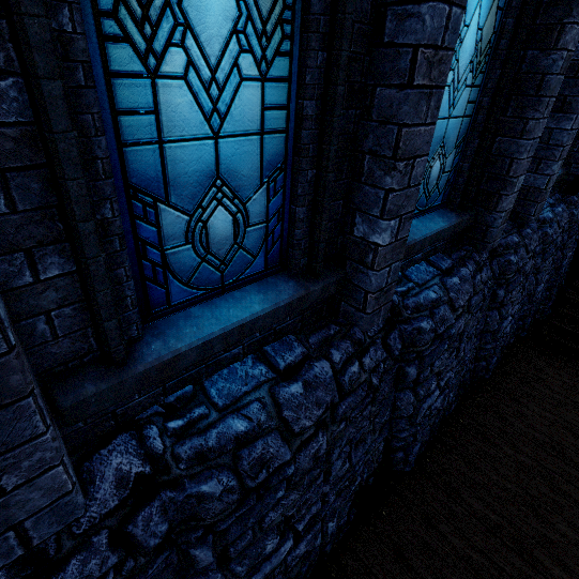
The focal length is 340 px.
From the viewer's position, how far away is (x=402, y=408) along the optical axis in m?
4.78

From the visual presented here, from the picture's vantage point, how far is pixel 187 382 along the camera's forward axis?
2694mm

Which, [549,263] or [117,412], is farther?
[549,263]

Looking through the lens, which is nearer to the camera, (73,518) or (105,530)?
(73,518)

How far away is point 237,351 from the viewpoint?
9.65 ft

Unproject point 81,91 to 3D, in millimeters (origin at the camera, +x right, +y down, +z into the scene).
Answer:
(-908, -867, 1403)

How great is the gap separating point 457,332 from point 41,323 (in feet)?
16.8

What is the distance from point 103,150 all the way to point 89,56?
387 mm

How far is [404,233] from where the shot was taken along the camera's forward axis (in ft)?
10.3

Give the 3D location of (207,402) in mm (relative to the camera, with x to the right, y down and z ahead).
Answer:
(-658, 890, 2743)

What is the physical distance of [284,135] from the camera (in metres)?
2.35

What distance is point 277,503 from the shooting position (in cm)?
322

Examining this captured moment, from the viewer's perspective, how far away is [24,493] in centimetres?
162

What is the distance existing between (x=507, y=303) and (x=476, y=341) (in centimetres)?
100

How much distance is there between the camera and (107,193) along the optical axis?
1.66 m

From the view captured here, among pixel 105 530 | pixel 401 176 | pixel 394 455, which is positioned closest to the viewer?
pixel 105 530

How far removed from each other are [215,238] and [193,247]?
0.18 meters

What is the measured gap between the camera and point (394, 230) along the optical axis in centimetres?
299

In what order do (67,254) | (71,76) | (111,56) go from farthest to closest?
(67,254) > (111,56) > (71,76)

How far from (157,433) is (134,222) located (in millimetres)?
1524

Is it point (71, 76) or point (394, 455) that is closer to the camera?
point (71, 76)

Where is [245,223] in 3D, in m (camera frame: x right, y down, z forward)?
(-0.32, -0.49, 2.47)

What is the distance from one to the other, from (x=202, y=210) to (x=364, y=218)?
1.49m
